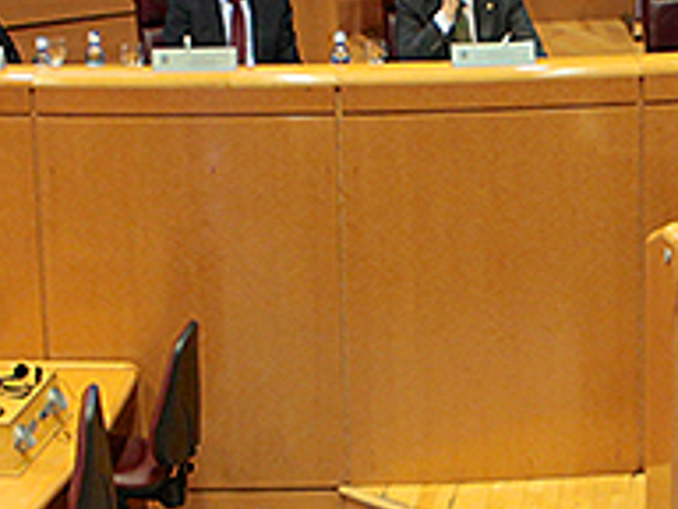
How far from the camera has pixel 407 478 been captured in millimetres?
6706

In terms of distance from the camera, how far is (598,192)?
6.45m

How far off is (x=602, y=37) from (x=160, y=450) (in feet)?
15.3

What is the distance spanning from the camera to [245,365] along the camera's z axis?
665 centimetres

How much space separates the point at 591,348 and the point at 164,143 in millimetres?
1256

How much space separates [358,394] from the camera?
21.7ft

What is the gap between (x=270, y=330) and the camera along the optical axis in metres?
6.61

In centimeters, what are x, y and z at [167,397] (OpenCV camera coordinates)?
(-42, 36, 621)

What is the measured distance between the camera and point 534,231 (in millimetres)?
6482

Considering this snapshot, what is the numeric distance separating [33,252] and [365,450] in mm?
1026

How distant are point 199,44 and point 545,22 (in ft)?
11.7

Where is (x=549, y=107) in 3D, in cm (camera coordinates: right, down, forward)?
(55, -38, 639)

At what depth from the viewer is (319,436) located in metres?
6.67

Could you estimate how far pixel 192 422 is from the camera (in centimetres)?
634

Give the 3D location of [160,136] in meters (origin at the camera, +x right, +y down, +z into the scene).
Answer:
(-0.46, -0.31, 6.51)

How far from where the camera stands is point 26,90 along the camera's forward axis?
6.50 m

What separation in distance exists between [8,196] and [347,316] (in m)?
0.94
